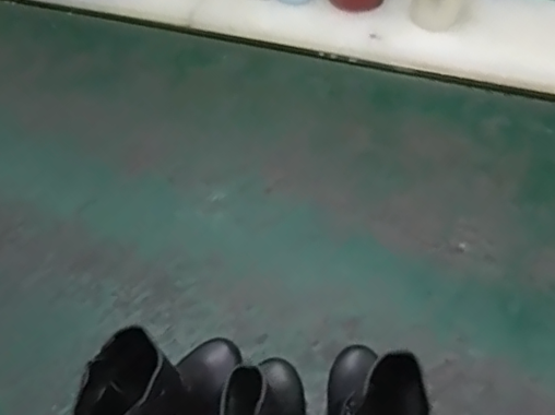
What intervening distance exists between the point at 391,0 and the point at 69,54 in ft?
2.020

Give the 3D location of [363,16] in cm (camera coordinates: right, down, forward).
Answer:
(14.8, -33.0, 105.2)

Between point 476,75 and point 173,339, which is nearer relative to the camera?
point 173,339

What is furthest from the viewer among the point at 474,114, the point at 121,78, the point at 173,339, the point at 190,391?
the point at 121,78

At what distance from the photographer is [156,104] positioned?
1.012m

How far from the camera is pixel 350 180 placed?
872 millimetres

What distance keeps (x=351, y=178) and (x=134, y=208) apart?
1.019 ft

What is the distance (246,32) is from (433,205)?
494 mm

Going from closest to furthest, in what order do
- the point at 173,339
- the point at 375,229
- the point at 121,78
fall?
the point at 173,339, the point at 375,229, the point at 121,78

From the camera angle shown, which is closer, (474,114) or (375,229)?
(375,229)

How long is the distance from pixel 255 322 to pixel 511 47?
645 mm

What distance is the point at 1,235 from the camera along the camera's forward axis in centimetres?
82.6

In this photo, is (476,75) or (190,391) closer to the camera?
(190,391)

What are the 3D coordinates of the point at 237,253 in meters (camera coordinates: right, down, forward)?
(-0.052, 0.060, 0.789)

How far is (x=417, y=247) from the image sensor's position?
0.792m

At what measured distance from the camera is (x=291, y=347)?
70.8 centimetres

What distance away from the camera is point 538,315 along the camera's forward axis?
0.737 metres

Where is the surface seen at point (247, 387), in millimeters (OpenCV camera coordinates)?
(-24, 139, 478)

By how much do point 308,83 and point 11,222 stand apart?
51.8 centimetres

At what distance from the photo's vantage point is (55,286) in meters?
0.768

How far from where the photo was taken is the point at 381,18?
1042 millimetres

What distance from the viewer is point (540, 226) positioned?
2.669 ft

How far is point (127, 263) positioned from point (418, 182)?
418mm
